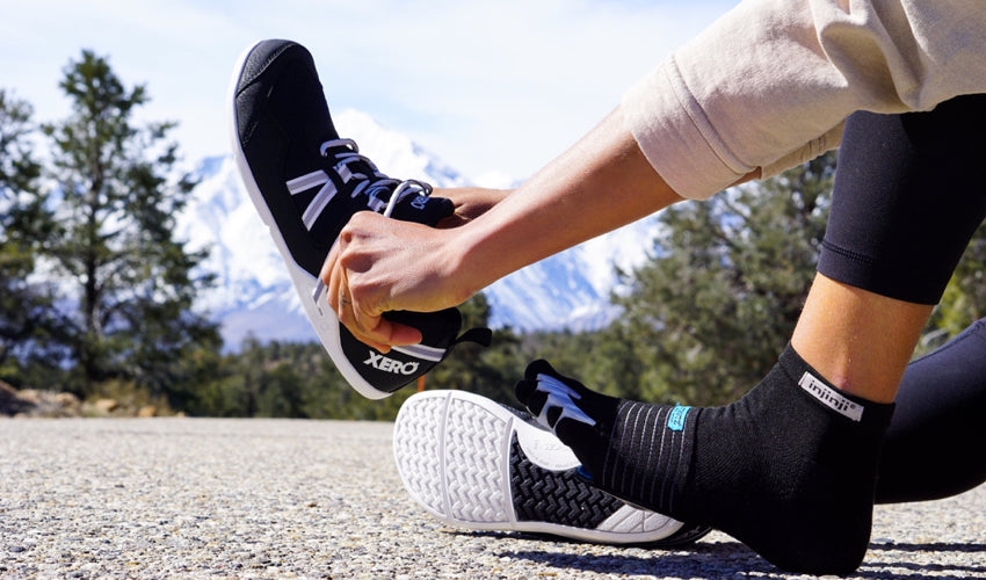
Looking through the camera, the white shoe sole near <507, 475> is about 1012 mm away.
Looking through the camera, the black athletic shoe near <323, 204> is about 1027 mm away.
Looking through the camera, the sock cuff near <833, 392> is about 841 mm away.
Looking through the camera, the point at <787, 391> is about 870 mm away.
